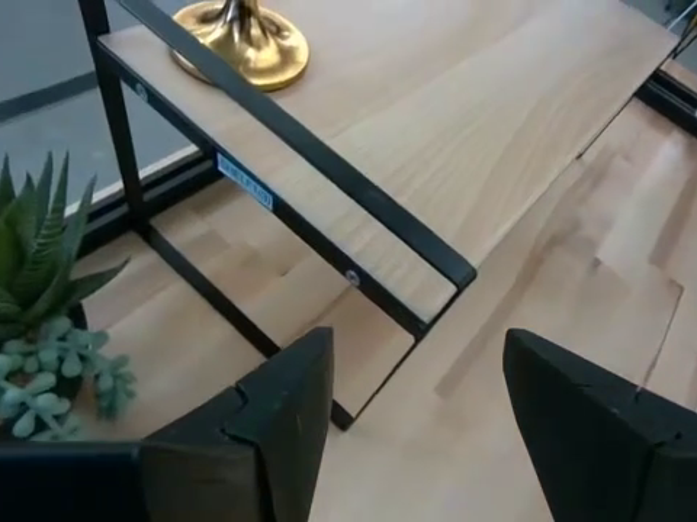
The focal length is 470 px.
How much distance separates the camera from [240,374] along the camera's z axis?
0.30 meters

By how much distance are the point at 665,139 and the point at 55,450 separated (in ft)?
2.32

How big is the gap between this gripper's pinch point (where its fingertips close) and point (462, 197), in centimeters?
12.7

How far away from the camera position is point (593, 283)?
0.41 meters

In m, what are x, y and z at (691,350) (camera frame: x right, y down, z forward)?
(0.304, 0.079, 0.392)

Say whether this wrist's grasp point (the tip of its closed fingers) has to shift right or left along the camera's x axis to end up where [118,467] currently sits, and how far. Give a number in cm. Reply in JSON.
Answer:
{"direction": "left", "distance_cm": 3.5}

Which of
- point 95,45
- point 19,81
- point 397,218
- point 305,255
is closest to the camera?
point 397,218

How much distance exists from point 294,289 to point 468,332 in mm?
136

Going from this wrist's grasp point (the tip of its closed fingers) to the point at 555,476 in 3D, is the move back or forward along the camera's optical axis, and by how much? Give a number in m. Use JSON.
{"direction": "back", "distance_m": 0.028}

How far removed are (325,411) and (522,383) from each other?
40 mm

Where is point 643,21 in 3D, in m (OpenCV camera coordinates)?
(0.253, -0.206, 0.385)

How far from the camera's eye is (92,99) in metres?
1.51

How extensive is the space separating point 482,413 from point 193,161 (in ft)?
0.93

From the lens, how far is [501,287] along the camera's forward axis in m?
0.39

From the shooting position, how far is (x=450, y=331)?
35.1cm

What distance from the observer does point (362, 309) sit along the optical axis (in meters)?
0.35

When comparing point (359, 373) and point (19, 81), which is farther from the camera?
point (19, 81)

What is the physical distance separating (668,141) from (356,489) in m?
0.58

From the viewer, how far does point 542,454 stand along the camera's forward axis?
85 millimetres

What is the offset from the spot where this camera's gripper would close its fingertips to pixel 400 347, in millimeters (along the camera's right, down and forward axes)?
(20, 42, 227)

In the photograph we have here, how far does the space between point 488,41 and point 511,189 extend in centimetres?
13.3

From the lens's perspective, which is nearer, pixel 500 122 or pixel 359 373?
pixel 500 122

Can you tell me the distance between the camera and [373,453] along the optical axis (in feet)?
0.96

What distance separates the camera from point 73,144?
140.0 centimetres

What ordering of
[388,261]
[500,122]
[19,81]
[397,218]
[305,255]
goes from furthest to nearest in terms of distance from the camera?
1. [19,81]
2. [305,255]
3. [500,122]
4. [388,261]
5. [397,218]

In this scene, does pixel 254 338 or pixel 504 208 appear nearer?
pixel 504 208

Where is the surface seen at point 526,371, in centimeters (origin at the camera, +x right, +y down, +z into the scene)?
(3.6, 2.2, 9.1)
